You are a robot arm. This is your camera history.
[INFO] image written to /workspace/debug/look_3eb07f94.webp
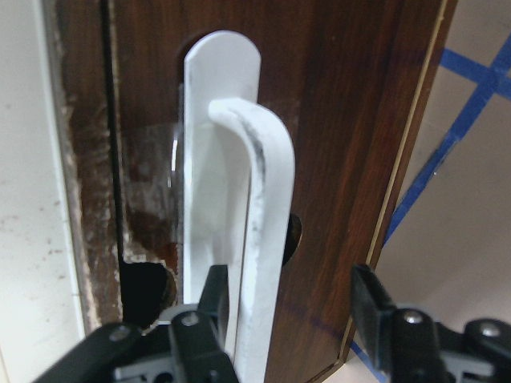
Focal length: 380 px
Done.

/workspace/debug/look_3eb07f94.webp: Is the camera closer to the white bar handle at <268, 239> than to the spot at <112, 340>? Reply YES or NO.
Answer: NO.
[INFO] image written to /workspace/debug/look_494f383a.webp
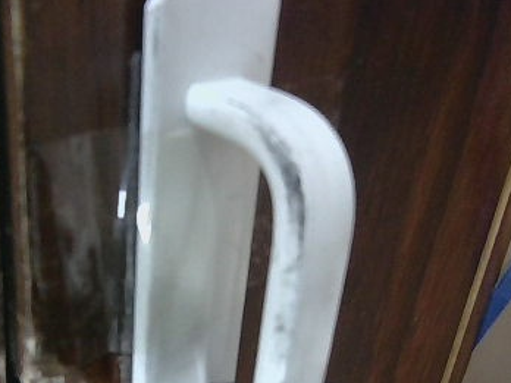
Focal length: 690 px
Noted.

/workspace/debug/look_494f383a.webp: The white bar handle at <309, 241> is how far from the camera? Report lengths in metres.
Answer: Roughly 0.113 meters.
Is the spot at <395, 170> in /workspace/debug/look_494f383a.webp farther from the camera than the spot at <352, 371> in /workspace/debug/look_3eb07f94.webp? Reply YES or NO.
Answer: NO.
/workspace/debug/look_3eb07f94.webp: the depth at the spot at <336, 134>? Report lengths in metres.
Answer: Roughly 0.186 meters.
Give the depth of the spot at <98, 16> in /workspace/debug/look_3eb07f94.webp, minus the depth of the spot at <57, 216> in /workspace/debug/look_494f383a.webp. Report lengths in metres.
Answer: -0.020 meters.
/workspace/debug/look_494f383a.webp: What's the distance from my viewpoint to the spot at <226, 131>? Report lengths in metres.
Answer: Roughly 0.119 meters.
